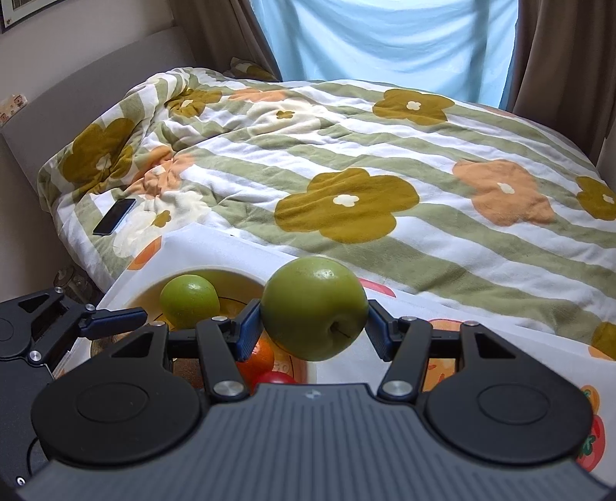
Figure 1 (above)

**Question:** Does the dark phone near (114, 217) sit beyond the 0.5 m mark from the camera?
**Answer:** Yes

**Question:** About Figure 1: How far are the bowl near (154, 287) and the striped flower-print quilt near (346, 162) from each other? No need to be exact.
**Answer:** 0.57 m

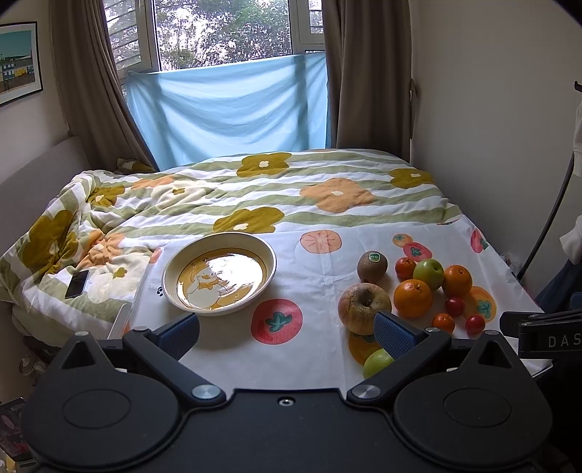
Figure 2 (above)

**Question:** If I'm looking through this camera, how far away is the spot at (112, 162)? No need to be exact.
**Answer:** 1.52 m

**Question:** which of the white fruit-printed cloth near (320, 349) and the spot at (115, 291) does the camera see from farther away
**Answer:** The spot at (115, 291)

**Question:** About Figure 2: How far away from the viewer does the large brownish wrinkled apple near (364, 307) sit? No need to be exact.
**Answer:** 0.33 m

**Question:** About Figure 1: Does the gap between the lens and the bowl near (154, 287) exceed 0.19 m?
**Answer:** Yes

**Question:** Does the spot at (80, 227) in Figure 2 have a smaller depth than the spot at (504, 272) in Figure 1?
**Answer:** No

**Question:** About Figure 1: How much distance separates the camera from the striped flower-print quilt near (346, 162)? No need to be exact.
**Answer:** 0.70 m

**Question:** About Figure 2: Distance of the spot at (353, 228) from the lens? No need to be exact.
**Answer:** 0.56 m

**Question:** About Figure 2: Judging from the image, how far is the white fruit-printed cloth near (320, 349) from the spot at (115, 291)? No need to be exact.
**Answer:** 0.65 m

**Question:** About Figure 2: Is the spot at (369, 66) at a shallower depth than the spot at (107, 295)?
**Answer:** No

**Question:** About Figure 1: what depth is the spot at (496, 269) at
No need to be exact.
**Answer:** 0.45 m

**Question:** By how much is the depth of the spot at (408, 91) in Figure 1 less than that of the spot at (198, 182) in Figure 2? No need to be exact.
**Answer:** 0.29 m

